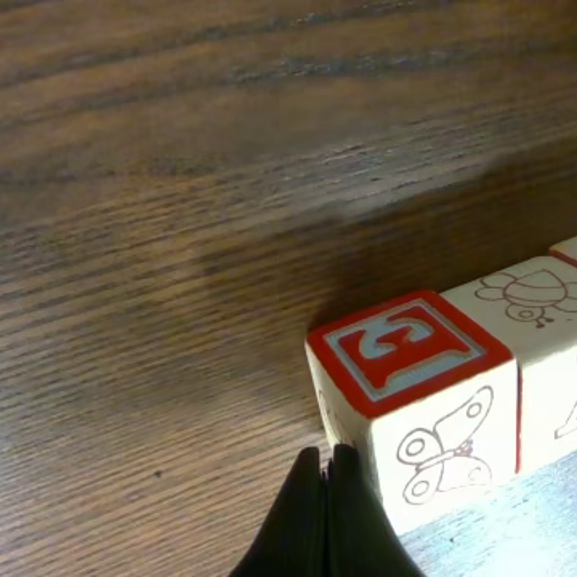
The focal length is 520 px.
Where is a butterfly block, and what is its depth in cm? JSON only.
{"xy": [414, 371], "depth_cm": 9.0}
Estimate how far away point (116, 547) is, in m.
0.11
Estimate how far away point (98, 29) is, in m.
0.07
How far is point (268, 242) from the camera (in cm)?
9.7
